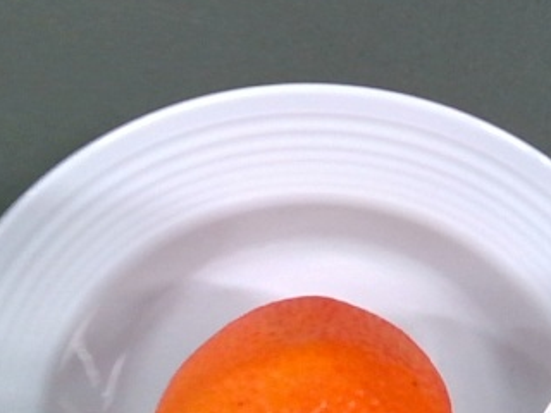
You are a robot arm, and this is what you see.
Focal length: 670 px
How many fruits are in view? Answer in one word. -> One
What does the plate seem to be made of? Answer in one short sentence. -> It seems to be made of glazed ceramic.
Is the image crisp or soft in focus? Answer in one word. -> Soft
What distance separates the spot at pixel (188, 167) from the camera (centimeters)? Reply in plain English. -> It's 18.3 cm away.
